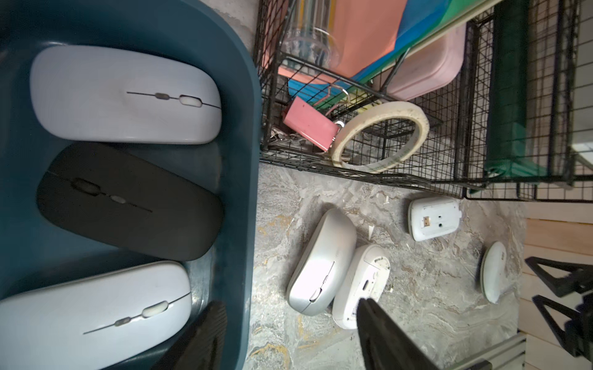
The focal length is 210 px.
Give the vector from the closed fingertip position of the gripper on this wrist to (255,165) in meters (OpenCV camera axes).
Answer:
(-0.024, -0.065, 0.040)

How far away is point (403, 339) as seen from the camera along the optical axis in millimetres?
67

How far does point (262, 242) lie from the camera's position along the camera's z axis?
209 mm

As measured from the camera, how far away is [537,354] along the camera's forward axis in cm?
50.6

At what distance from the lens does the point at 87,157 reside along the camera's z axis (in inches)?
5.23

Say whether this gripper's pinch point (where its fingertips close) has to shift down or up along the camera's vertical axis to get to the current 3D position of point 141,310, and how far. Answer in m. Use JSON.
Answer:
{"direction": "down", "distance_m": 0.028}

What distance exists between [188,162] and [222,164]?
0.027m

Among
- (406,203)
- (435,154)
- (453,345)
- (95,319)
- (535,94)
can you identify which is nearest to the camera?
(95,319)

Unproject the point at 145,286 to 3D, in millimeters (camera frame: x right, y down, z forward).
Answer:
(-103, 64, 147)

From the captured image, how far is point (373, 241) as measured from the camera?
27.7cm

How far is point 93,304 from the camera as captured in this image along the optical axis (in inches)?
5.30

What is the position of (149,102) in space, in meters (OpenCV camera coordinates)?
(-0.096, -0.055, 0.140)

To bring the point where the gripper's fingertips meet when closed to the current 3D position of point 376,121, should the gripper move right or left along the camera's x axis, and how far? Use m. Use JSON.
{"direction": "right", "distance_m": 0.070}

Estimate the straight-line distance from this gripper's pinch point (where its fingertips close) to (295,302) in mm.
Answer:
127

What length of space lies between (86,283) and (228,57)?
0.551 feet

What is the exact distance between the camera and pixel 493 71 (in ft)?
0.675

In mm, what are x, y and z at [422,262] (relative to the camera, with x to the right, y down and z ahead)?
(206, 107, 325)

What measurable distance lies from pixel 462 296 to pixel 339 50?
1.490 feet

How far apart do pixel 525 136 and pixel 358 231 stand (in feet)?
0.572

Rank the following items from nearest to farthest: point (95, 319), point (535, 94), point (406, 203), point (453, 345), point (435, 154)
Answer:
point (95, 319), point (535, 94), point (406, 203), point (435, 154), point (453, 345)

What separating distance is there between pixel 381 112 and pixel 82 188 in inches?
8.48

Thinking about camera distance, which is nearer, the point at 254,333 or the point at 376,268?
the point at 254,333

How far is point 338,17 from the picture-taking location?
0.606 ft

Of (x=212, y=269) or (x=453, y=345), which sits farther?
(x=453, y=345)

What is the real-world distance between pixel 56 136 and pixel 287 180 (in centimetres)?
17.0

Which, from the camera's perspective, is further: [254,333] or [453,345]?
[453,345]

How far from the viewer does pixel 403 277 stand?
30.7 cm
